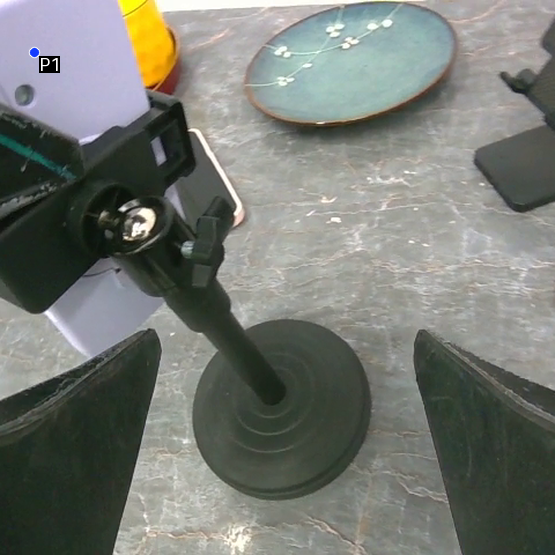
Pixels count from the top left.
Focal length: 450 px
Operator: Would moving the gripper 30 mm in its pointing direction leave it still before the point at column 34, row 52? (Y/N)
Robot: Y.
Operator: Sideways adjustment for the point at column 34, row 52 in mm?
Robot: Left by 73 mm.
